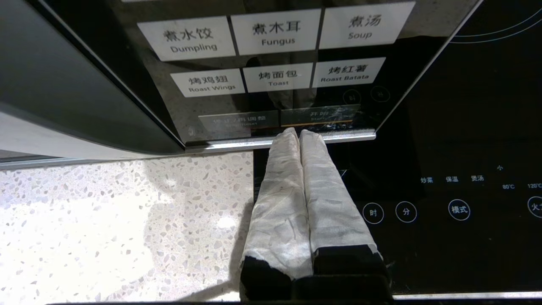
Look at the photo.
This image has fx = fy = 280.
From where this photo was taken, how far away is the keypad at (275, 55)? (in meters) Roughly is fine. 0.08 meters
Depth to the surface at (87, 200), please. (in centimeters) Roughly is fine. 18 centimeters
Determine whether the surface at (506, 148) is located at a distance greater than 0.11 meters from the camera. Yes
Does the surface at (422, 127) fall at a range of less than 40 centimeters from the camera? Yes
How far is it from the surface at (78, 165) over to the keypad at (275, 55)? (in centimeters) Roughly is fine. 17 centimeters
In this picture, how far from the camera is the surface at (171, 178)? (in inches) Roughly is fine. 7 inches
